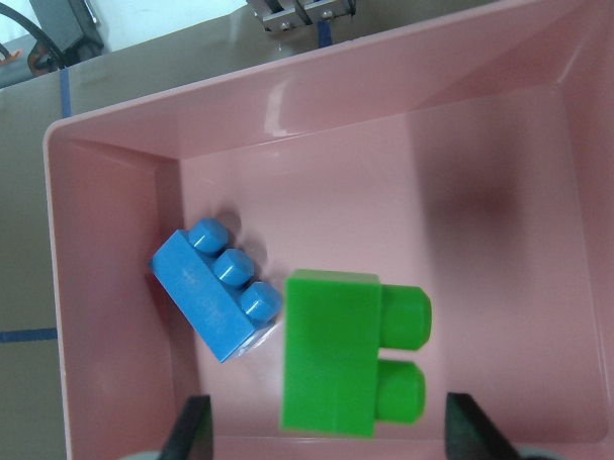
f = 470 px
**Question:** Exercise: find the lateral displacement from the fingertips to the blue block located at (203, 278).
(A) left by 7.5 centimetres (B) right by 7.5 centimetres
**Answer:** A

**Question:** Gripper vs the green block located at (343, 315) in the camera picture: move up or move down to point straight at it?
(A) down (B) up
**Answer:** B

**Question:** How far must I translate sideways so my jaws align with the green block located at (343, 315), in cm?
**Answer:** Right by 0.5 centimetres.

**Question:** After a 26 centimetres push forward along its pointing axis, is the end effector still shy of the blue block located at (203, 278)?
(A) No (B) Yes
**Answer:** A

